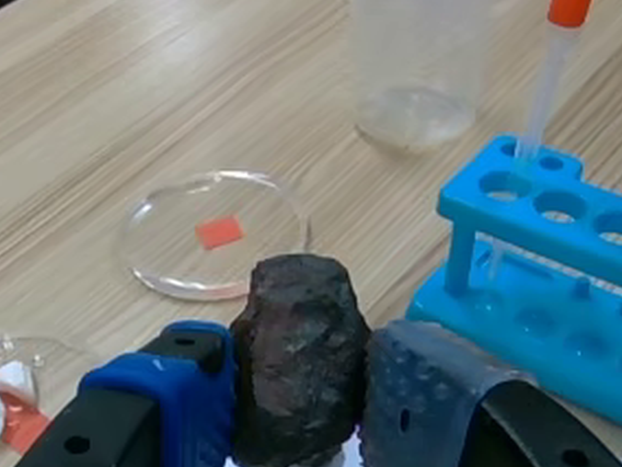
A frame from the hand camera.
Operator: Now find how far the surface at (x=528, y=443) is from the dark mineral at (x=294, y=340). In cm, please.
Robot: ~4.8 cm
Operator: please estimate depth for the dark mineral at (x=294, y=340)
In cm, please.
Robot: Close to 14.2 cm.
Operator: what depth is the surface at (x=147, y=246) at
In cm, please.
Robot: The camera is 42.6 cm from the surface at (x=147, y=246).
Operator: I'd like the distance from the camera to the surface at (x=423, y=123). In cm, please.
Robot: Depth: 47.6 cm.
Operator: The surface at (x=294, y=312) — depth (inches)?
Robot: Maybe 5.6 in.
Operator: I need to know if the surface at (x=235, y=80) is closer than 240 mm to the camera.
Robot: no
